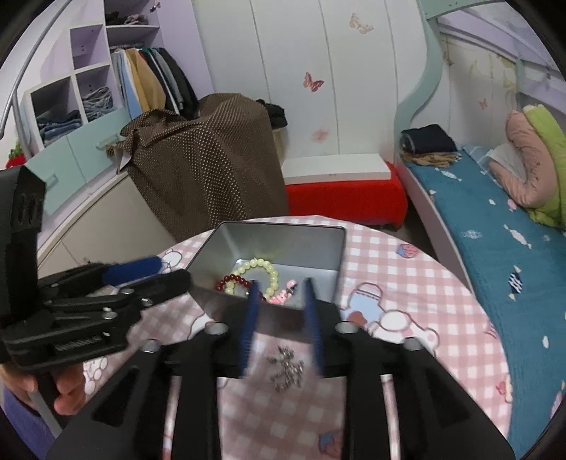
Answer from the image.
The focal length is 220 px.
the spot at pixel (319,257) depth ... 24.4 cm
viewer distance to the spot at pixel (358,287) ... 23.0 cm
camera depth of the spot at pixel (130,293) ... 10.1 cm
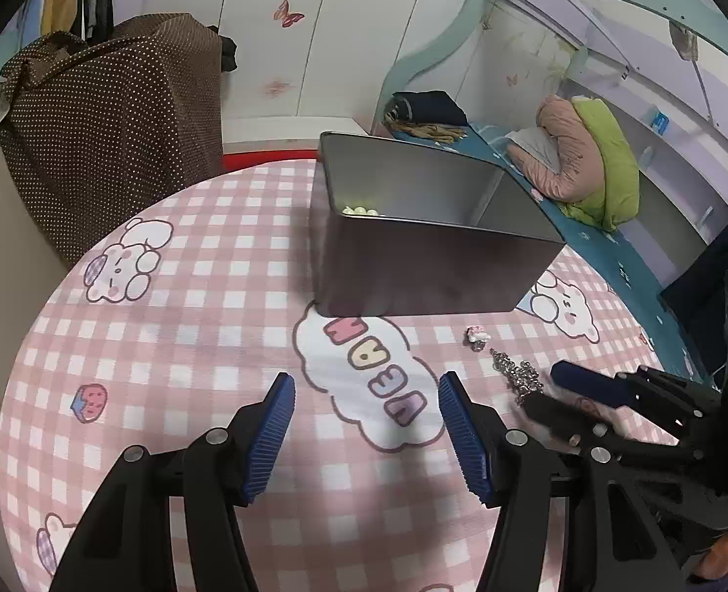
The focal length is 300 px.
the spot at pixel (430,360) depth ... 16.6 cm
viewer distance to the spot at pixel (217,197) ... 22.0 cm
camera depth of the spot at pixel (205,176) ... 72.1 cm
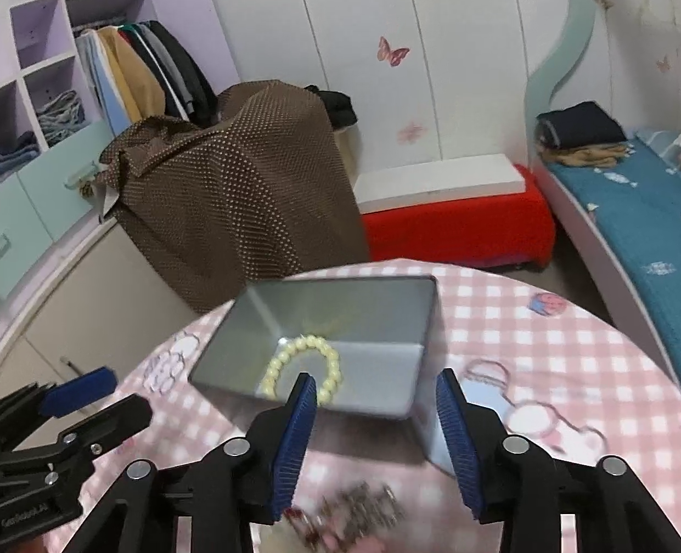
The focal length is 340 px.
the spot at pixel (356,207) depth ... 116.2 cm
viewer distance to the spot at pixel (534,81) ... 102.6 cm
camera depth of the spot at pixel (342,188) ... 107.6 cm
